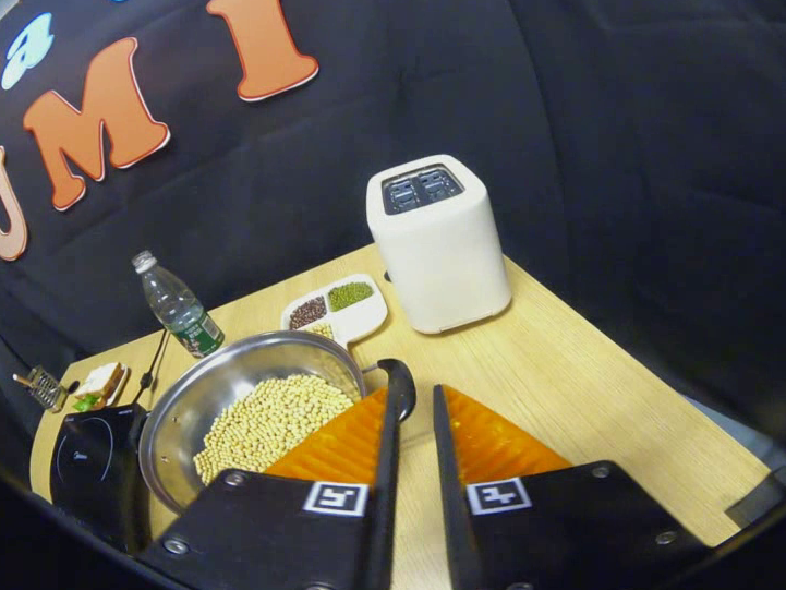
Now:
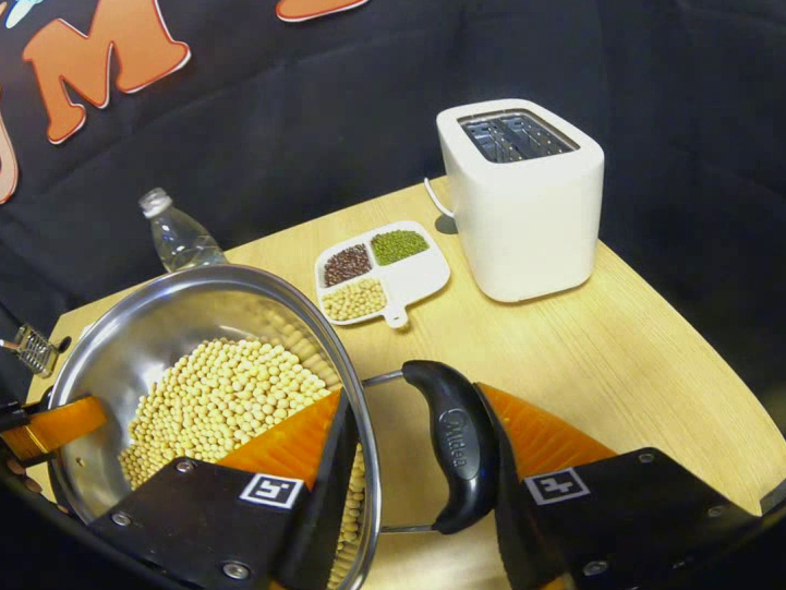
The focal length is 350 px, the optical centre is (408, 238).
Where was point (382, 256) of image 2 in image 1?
[335, 305]
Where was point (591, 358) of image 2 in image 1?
[506, 376]
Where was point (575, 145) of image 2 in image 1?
[463, 188]
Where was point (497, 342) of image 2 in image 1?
[424, 369]
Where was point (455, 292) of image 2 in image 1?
[392, 329]
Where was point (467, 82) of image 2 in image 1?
[412, 141]
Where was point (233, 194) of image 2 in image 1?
[217, 257]
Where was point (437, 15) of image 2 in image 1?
[377, 83]
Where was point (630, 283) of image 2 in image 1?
[551, 306]
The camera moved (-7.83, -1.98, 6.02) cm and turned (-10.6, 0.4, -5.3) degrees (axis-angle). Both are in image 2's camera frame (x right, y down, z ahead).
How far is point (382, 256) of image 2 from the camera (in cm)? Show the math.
In image 1: (335, 305)
Lens distortion: too large to triangulate
Estimated depth ~ 41.5 cm
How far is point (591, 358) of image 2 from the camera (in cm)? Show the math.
In image 1: (506, 376)
Lens distortion: too large to triangulate
Estimated depth ~ 25.1 cm
